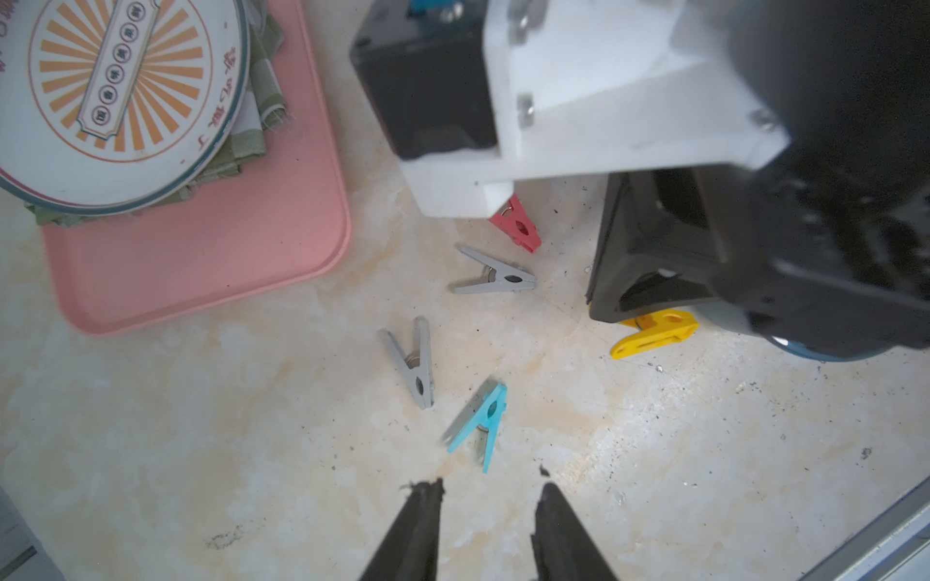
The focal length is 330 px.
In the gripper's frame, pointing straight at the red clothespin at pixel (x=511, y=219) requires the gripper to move up.
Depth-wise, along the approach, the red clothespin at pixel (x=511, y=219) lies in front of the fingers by 15.2 cm.
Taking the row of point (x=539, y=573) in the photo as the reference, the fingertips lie above it.
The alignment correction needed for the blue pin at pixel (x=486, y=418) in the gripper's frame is 0.7 cm right and 6.9 cm down.
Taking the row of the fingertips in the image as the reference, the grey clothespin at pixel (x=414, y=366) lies above it.
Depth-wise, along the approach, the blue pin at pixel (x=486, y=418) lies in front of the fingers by 9.6 cm.
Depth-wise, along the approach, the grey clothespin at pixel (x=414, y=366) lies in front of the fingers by 11.3 cm.
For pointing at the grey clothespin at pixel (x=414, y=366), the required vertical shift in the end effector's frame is down.
